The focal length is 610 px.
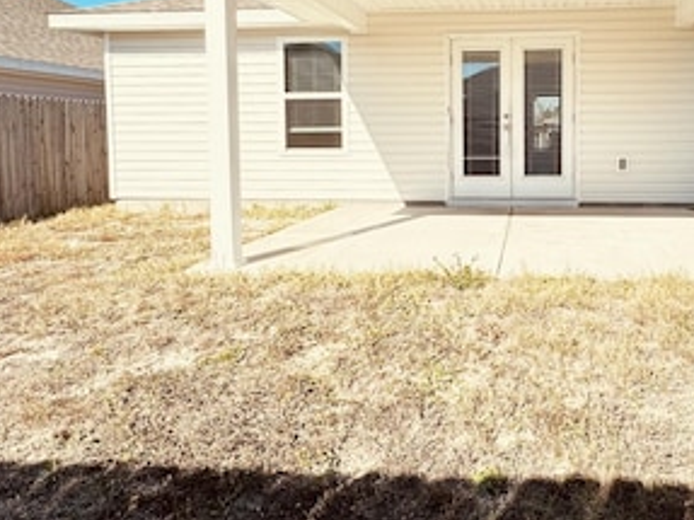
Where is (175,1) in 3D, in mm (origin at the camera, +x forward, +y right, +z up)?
(9139, -2403, 3829)

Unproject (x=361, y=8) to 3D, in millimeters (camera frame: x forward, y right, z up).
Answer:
(7572, 217, 3242)

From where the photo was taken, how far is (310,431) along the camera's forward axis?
8.86ft

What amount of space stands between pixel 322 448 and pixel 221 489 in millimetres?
391

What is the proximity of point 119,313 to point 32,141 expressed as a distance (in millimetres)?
5541

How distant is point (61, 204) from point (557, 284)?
7.38m

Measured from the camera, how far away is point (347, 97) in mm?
8274

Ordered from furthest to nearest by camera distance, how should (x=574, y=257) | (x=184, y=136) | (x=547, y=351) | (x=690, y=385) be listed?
1. (x=184, y=136)
2. (x=574, y=257)
3. (x=547, y=351)
4. (x=690, y=385)

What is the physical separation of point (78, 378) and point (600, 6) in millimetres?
6842

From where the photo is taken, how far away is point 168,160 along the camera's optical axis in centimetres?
928

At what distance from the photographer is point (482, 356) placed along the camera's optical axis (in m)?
3.22

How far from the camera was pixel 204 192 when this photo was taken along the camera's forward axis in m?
9.21

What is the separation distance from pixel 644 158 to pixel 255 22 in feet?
18.1

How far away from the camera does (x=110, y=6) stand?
29.5 feet

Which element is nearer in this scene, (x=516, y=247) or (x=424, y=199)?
(x=516, y=247)

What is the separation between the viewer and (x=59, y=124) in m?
9.22

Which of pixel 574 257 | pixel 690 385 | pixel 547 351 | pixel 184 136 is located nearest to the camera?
pixel 690 385

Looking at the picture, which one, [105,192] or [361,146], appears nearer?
[361,146]

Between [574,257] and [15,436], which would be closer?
[15,436]

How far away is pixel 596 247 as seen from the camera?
531 cm

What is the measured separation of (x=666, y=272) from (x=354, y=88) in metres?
5.11

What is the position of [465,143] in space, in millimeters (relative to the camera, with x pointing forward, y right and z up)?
(7978, 1631, 1594)

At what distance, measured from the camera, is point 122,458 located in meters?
2.64
